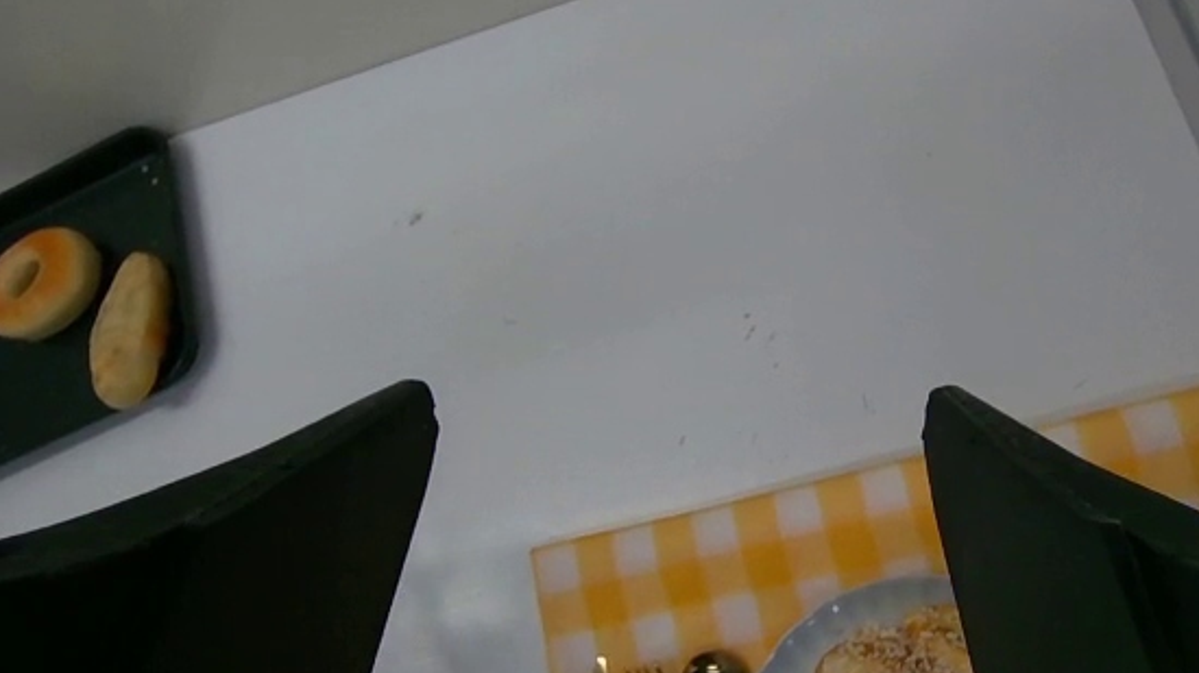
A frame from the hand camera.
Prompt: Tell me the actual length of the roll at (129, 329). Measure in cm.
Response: 12.4 cm, roughly.

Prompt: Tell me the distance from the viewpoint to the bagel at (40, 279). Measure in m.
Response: Its depth is about 0.665 m.

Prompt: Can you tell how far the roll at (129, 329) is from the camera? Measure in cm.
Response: Depth: 61.5 cm.

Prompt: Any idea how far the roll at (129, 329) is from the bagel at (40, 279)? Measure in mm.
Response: approx 122 mm

